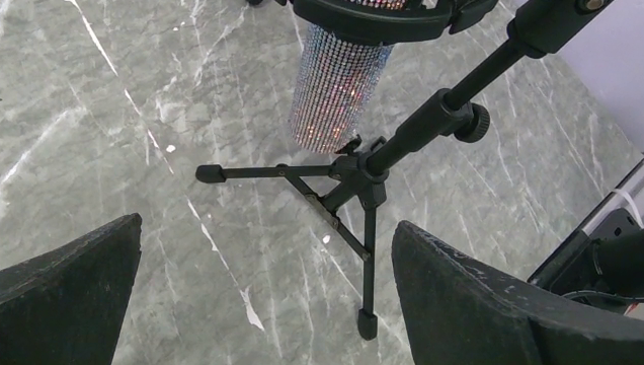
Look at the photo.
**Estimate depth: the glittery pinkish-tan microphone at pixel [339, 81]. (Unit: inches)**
8.0

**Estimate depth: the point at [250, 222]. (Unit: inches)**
13.2

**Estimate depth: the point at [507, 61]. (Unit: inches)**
8.2

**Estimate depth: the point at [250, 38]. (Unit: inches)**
16.3

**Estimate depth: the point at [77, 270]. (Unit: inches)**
3.9

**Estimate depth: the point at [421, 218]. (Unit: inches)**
16.3

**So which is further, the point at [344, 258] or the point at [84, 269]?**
point at [344, 258]

